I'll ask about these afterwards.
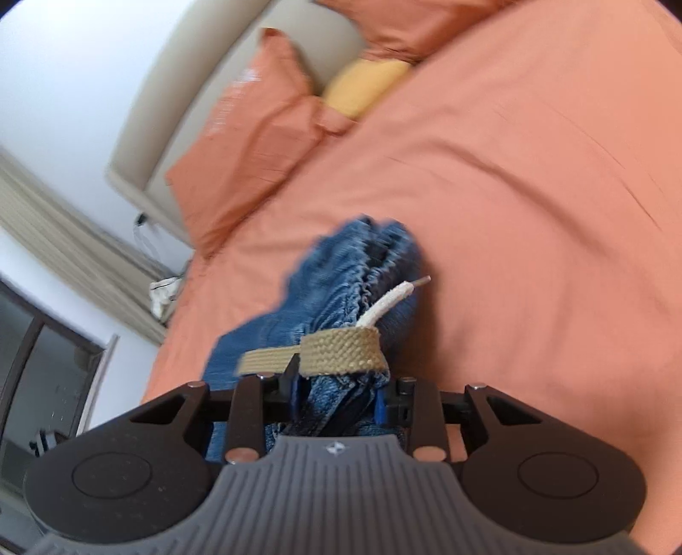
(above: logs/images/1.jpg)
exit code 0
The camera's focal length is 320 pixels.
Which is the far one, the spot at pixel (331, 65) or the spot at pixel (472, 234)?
The spot at pixel (331, 65).
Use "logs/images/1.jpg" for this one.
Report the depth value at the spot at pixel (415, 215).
Approximately 11.5 in.
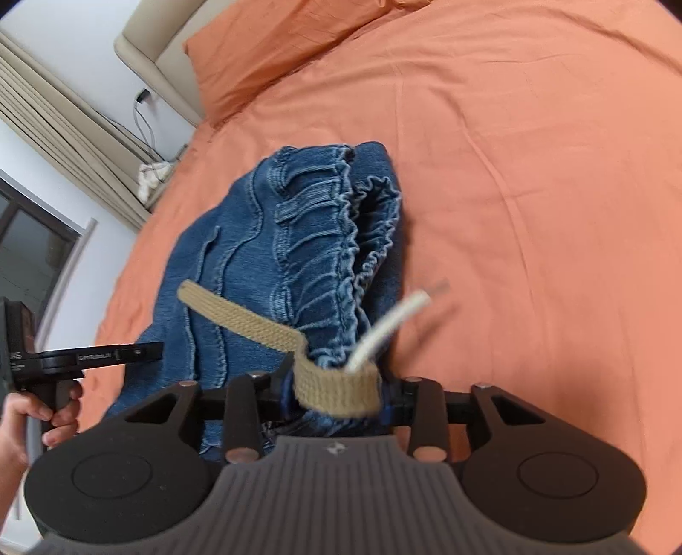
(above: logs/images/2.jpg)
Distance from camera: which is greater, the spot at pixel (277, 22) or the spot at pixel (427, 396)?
The spot at pixel (277, 22).
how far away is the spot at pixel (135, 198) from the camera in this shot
Approximately 54.9 in.
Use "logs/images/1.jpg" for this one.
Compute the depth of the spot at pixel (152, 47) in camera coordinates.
Approximately 31.1 in.
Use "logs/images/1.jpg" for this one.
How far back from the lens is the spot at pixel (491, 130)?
Approximately 10.4 in.
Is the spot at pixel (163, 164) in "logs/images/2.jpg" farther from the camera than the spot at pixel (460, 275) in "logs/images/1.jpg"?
Yes.
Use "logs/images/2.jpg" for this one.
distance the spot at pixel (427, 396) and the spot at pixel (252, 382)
Approximately 2.0 in.
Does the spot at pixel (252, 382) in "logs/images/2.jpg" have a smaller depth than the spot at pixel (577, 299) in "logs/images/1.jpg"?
Yes.
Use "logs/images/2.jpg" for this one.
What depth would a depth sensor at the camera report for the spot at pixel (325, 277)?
Approximately 5.2 in.
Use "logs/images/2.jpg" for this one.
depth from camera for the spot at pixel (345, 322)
Approximately 4.8 in.
